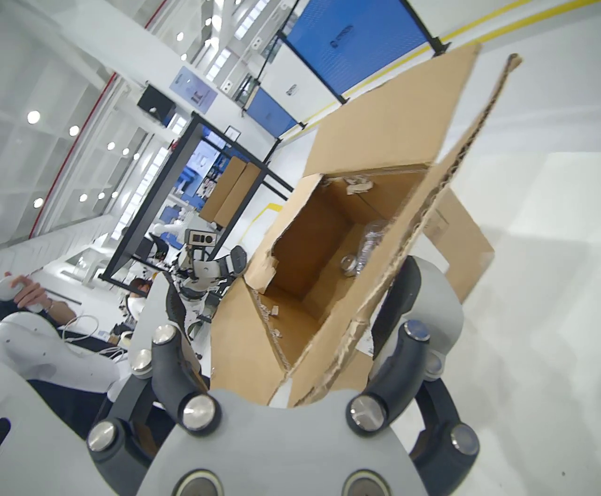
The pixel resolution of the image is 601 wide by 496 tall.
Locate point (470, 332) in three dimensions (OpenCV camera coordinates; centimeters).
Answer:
(20.4, 8.9, 24.0)

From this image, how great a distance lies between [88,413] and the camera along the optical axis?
0.63 m

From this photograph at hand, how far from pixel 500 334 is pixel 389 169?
0.675 ft

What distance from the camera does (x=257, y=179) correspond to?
3.412 ft

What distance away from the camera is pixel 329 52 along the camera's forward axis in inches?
84.46

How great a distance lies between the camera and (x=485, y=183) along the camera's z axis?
29.7cm

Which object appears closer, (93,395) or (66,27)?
(93,395)

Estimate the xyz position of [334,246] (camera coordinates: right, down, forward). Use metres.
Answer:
(0.108, -0.009, 0.534)

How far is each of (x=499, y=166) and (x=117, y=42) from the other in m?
4.30

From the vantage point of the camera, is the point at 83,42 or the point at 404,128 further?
the point at 83,42

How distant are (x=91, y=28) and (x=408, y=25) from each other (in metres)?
3.70

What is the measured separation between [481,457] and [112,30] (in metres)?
4.56

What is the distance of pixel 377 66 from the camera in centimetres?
202.7

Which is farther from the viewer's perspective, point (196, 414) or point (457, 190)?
point (457, 190)

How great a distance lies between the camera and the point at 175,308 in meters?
0.10

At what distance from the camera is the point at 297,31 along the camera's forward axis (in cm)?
208.1

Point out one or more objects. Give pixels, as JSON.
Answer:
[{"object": "bottle", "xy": [371, 242]}]

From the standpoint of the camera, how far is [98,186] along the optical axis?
190.37 inches
